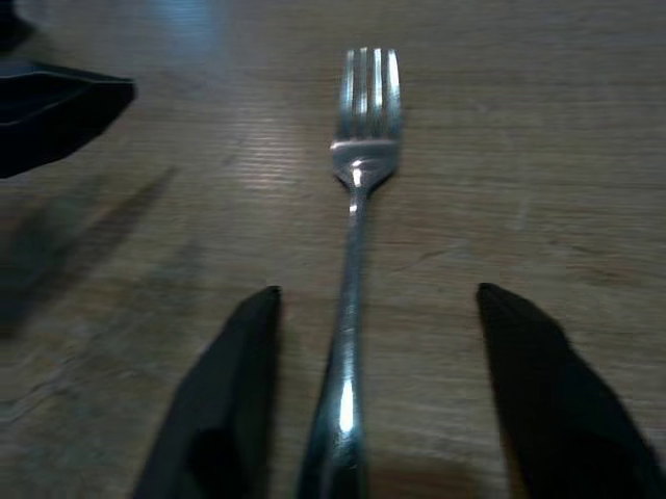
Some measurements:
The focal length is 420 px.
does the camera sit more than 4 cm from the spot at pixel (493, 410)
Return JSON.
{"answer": true}
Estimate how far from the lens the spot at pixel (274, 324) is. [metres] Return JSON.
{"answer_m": 0.099}
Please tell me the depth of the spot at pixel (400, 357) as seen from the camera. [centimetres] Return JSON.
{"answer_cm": 10.2}
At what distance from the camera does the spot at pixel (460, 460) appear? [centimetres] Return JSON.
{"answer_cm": 8.8}
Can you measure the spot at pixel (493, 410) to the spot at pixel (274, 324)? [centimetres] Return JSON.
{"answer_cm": 5.2}
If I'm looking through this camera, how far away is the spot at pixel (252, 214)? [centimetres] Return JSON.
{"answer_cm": 13.3}
